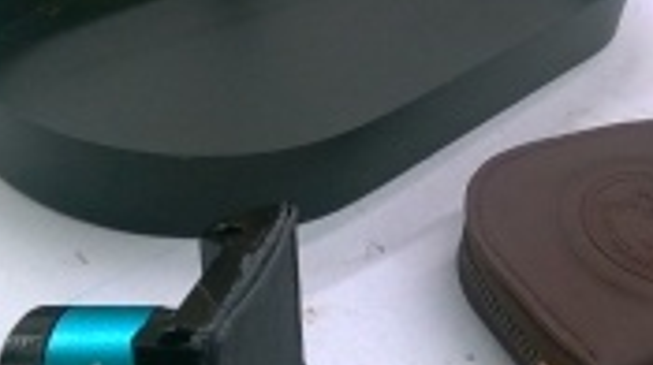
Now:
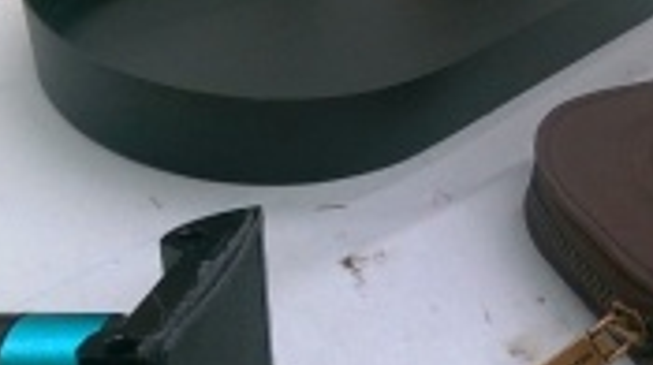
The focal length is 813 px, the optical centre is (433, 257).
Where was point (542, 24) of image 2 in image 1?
[479, 70]
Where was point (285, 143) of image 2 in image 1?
[213, 198]
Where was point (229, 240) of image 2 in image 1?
on the gripper
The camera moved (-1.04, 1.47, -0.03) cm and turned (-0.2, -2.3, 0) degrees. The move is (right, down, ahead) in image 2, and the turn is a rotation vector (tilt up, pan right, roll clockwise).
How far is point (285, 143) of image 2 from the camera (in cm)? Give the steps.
Match in image 1: (213, 198)
Lens distortion: small
Without the rotation = (213, 198) rotated by (0.2, 2.3, 0) degrees = (248, 196)
Parallax in y = 196 - 143 = 53 px
Pixels from centre = 196 - 257 = -61 px
Depth = (focal length * move down - pixels from centre * move ahead) / parallax = (813 * 1.47 - (-61) * (-0.03)) / 53 = (1195.11 - 1.83) / 53 = 1193.28 / 53 = 22.5 cm
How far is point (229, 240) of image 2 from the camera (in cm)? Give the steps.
Match in image 1: it moves with the camera, so can't triangulate
Depth ≈ 9.8 cm
